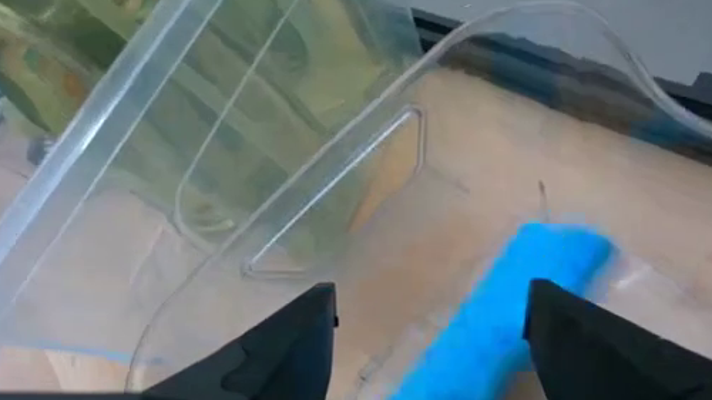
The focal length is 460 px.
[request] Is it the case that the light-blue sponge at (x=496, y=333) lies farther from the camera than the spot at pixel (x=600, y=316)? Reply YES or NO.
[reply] YES
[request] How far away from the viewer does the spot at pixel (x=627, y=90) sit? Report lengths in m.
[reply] About 0.215 meters from the camera.
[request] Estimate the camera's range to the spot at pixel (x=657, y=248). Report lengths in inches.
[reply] Its depth is about 7.1 inches.
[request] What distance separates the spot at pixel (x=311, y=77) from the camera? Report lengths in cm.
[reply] 19.8 centimeters, roughly.
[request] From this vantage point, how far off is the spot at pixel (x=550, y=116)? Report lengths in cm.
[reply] Somewhere near 23.3 centimeters.
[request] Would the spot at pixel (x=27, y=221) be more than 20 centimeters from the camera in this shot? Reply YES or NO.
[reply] NO
